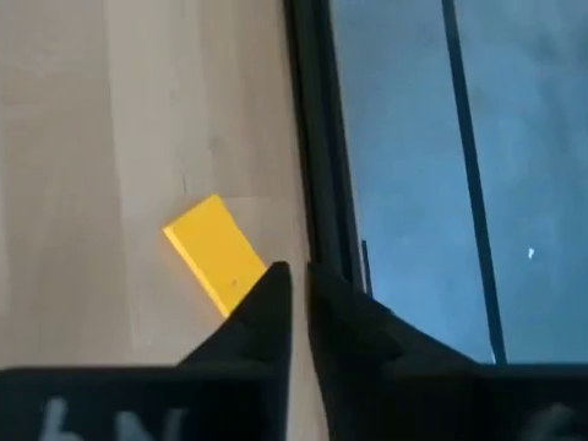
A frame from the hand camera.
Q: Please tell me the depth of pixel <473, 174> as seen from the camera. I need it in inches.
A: 61.3 inches
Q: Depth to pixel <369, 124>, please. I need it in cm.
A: 132.4 centimetres
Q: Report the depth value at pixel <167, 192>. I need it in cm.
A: 18.8 centimetres
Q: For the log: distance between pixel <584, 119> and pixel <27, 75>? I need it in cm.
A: 236.5 centimetres
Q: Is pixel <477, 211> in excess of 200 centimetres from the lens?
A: no
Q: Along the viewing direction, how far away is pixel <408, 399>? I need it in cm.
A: 4.9 centimetres
